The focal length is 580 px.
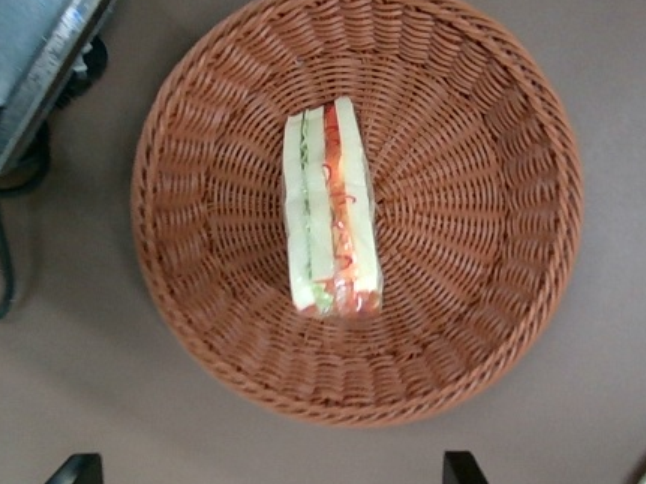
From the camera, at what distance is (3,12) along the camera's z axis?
0.389 m

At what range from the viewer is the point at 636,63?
1.319ft

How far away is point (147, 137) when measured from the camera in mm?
383

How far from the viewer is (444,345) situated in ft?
1.367

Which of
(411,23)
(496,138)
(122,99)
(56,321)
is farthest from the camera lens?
(56,321)

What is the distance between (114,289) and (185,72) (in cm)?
18.3

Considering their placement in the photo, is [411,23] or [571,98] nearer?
[411,23]

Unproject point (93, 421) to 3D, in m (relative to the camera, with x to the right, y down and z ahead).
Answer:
(-0.188, 0.148, 0.477)

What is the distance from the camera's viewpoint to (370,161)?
0.405 m

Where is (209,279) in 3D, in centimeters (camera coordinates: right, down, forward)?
(-8.3, 2.8, 43.0)

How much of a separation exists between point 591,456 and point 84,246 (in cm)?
43.0

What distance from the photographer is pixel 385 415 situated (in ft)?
1.295

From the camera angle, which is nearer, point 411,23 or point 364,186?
point 364,186

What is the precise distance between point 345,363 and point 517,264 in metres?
0.145

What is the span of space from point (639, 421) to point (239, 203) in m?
0.351

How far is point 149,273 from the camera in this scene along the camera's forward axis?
1.307 feet

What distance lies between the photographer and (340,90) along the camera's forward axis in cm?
40.7

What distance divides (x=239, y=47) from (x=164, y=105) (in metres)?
0.061

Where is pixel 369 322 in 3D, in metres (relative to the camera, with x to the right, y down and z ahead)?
(0.035, 0.060, 0.429)

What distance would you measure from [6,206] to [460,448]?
15.80 inches

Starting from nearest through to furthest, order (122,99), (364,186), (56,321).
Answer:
1. (364,186)
2. (122,99)
3. (56,321)

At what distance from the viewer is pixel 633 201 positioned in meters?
0.414

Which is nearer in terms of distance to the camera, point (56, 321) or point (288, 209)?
point (288, 209)
